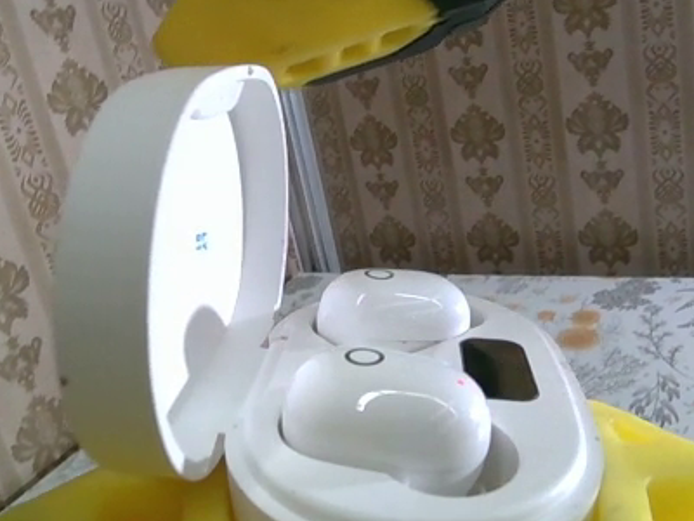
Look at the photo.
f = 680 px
Can you tell how far the earbud @ (x=405, y=415) is from the camera?
[A] 0.129 metres [B] 0.064 metres [C] 0.257 metres
Answer: B
Can u tell how long the earbud @ (x=405, y=415) is
[A] 0.010 metres [B] 0.021 metres [C] 0.042 metres
Answer: B
Please give distance of the earbud @ (x=405, y=415) from the charging case @ (x=150, y=405).
Answer: 0.023 metres
